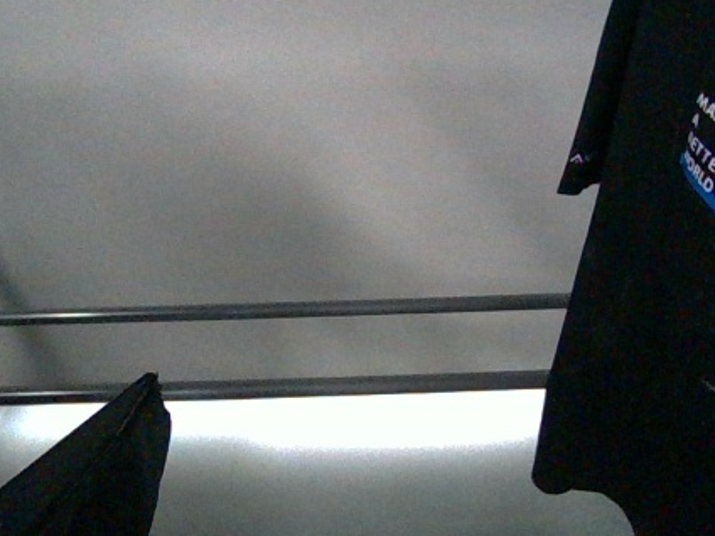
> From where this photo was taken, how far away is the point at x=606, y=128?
roughly 26.7 inches
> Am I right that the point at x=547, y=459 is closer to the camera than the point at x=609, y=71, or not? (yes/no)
no
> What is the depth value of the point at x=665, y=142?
roughly 24.5 inches
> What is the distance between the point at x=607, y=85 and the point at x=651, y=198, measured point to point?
roughly 4.7 inches
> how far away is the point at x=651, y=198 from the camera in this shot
roughly 25.7 inches
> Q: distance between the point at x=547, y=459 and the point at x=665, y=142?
roughly 16.7 inches
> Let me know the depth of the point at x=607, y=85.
roughly 25.6 inches
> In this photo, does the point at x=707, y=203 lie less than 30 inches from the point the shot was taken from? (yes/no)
yes
